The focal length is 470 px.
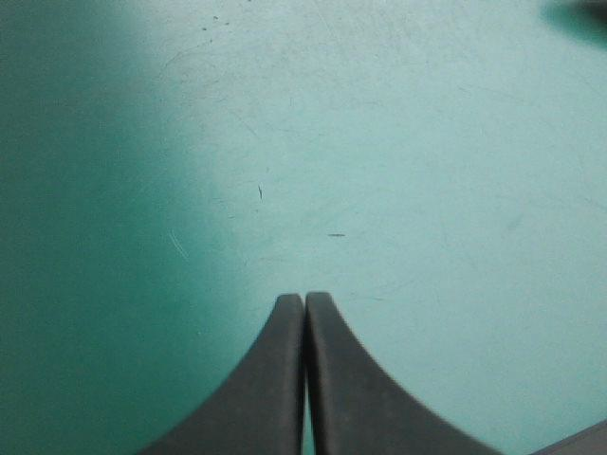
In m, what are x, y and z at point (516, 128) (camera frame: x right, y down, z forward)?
(0.133, -0.047, 0.291)

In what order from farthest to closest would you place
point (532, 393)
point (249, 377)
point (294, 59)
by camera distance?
point (294, 59)
point (532, 393)
point (249, 377)

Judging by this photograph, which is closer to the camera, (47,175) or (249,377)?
(249,377)

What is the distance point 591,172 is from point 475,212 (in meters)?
0.076

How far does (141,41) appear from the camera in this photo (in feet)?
1.063

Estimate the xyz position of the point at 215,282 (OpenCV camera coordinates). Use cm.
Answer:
(-4.4, 4.1, 24.4)

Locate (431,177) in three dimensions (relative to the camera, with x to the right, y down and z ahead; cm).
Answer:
(7.7, -1.5, 27.4)

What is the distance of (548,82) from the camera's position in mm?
307

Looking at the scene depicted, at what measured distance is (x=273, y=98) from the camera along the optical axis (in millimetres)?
302

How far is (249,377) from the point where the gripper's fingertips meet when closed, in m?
0.042

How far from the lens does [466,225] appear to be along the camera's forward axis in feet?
0.854

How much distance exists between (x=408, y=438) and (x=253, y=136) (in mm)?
242

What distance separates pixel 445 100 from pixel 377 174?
7.3 cm

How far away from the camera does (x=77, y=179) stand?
273mm

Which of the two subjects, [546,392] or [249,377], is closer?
[249,377]

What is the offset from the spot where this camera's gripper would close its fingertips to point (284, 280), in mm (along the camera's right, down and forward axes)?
(-10, 8, 125)

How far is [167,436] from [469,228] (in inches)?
8.90

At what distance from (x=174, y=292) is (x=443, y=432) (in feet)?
0.652

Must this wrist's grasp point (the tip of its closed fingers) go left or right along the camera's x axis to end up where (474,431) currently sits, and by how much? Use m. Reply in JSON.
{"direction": "right", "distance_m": 0.077}

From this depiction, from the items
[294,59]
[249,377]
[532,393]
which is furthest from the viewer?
[294,59]

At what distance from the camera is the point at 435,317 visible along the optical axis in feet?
0.776

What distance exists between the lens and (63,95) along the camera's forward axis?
302 millimetres

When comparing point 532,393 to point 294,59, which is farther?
point 294,59

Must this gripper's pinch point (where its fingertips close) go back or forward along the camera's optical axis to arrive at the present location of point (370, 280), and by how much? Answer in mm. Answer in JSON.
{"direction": "forward", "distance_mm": 125}

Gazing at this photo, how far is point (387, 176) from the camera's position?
0.901 feet

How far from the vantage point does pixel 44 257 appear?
0.822 feet

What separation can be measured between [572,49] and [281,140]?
21.0 cm
